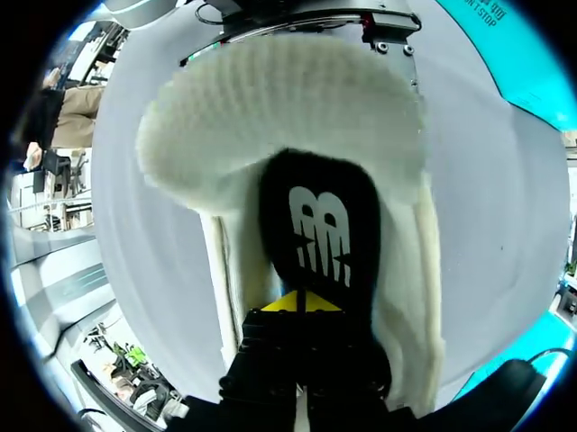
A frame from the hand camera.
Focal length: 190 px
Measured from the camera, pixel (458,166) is 107 millimetres away.
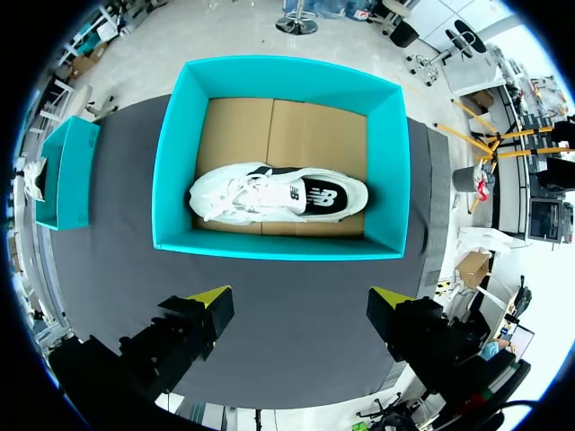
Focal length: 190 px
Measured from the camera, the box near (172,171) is 234 millimetres away.
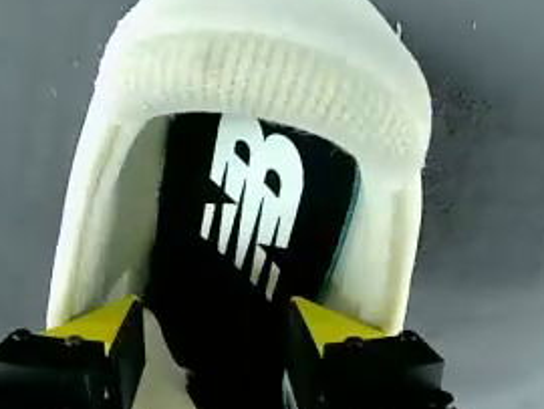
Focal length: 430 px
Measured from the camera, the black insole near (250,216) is 118 millimetres away.
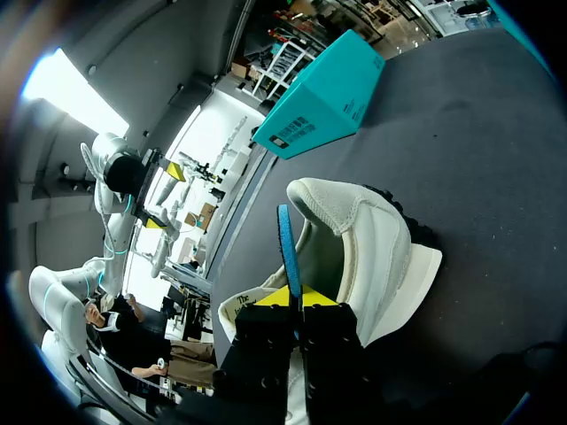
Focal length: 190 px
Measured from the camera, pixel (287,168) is 556 millimetres away.
